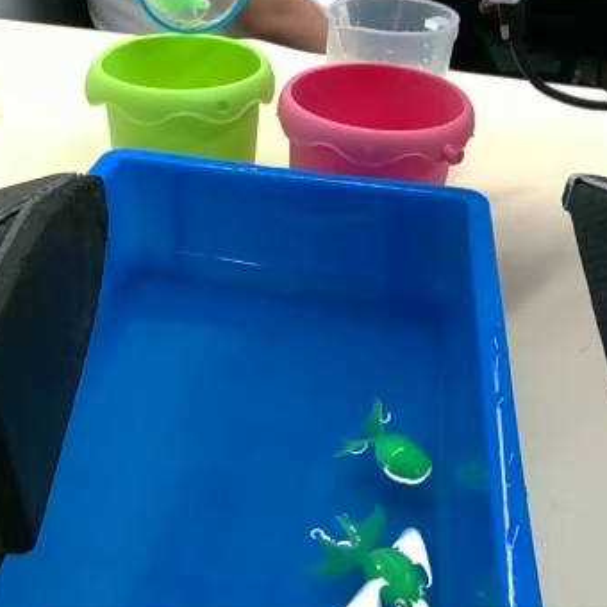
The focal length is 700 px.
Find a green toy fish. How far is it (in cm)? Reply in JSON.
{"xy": [402, 459], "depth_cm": 25.1}
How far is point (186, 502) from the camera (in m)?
0.242
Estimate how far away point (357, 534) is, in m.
0.230
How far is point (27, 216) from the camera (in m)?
0.072
